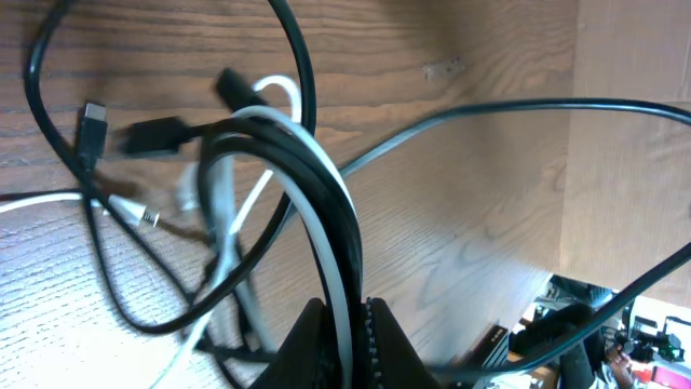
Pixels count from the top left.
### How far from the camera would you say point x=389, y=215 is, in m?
0.344

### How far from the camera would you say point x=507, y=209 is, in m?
0.565

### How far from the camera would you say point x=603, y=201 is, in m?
0.747

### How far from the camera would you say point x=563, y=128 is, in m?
0.719

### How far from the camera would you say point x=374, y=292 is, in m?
0.345

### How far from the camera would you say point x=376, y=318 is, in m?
0.080

